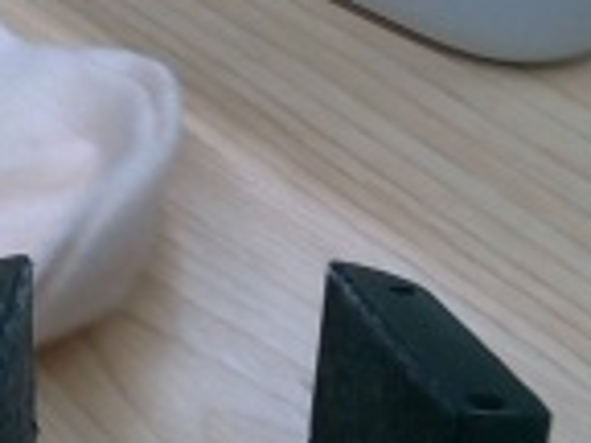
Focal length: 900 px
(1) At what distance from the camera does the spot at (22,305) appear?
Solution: 0.094 meters
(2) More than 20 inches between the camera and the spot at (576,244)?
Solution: no
